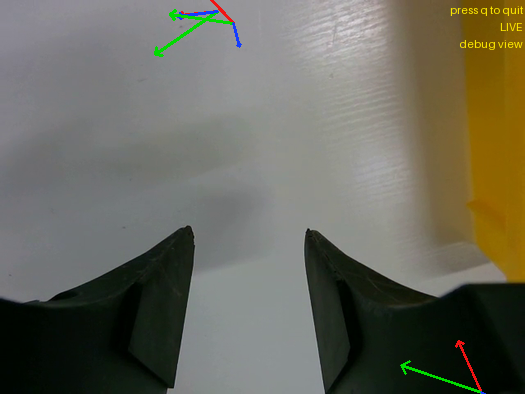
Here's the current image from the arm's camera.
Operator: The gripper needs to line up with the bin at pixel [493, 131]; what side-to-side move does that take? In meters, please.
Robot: right: 0.121
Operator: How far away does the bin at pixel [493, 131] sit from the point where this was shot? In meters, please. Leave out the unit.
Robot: 0.159
